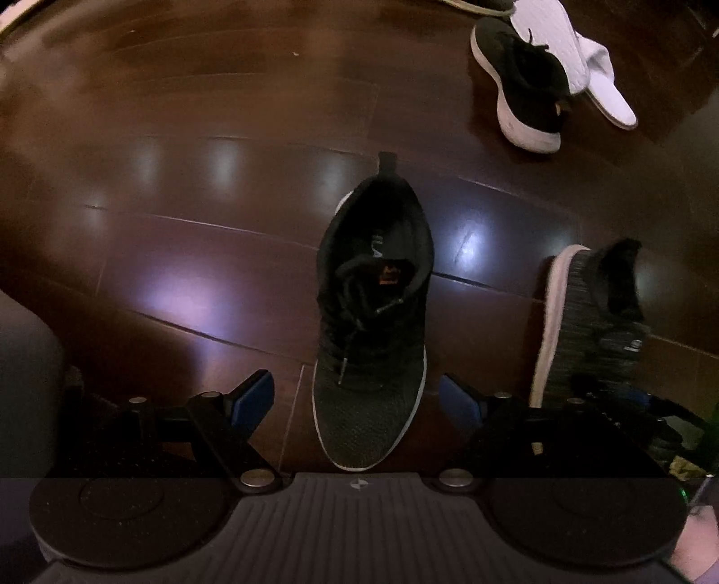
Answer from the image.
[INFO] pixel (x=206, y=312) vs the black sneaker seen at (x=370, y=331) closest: black sneaker seen at (x=370, y=331)
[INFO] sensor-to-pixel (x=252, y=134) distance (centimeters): 34.9
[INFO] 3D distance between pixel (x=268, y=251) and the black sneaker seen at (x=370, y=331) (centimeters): 15.0
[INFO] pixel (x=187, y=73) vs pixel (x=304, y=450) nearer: pixel (x=304, y=450)
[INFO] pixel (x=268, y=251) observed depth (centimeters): 33.4
